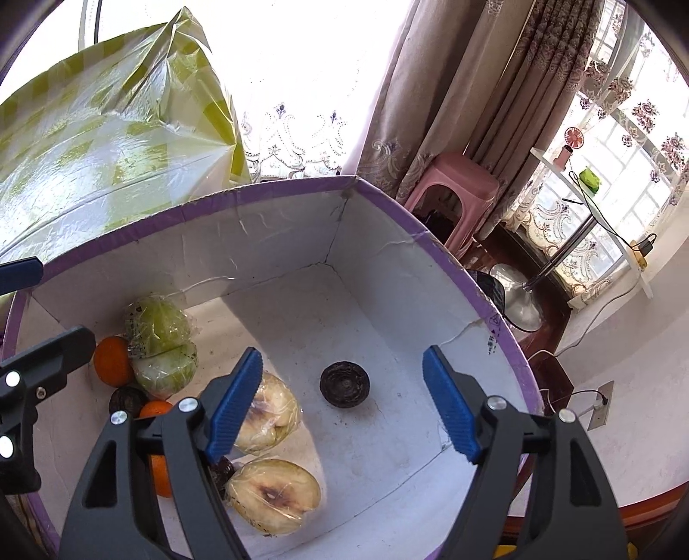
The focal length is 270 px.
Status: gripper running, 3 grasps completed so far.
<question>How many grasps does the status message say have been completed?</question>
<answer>3 grasps</answer>
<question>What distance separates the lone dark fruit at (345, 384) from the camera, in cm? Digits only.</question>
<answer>19.9</answer>
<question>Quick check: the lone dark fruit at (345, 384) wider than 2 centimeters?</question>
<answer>Yep.</answer>
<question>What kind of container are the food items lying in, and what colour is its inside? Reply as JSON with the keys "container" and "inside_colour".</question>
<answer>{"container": "open box", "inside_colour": "white"}</answer>
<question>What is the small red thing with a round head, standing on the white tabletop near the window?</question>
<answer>A small fan</answer>
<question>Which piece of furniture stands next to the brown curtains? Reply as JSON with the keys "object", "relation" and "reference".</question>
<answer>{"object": "pink stool", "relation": "next to", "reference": "brown curtains"}</answer>
